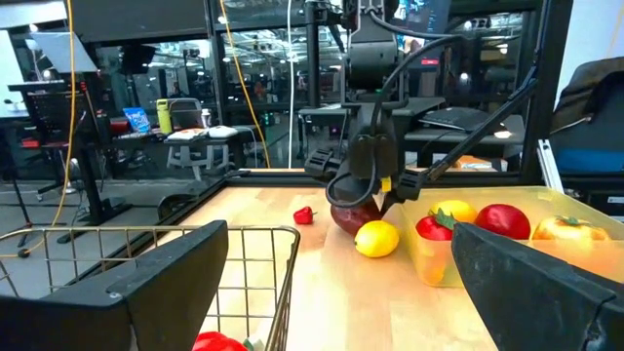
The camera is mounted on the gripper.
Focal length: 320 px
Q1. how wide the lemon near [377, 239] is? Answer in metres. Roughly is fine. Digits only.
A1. 0.06

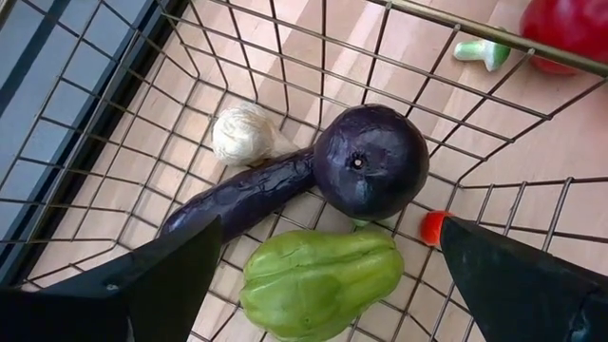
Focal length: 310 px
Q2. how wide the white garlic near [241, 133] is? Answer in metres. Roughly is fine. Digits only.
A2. 0.05

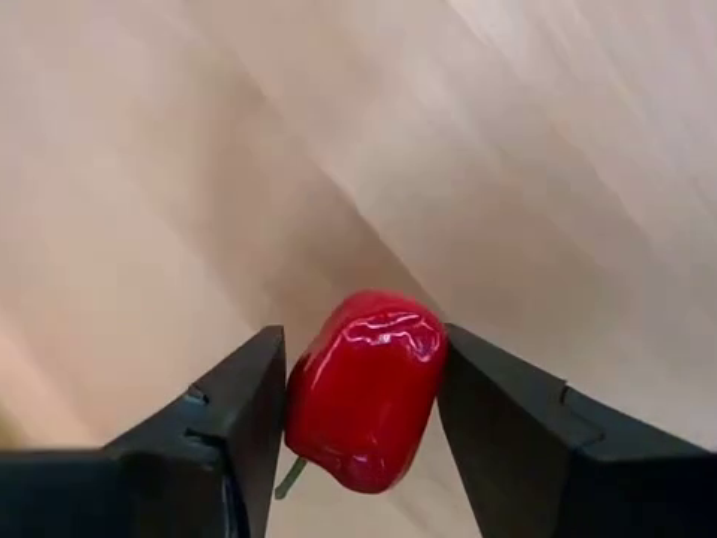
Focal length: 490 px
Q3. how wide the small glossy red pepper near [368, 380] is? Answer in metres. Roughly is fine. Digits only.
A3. 0.03

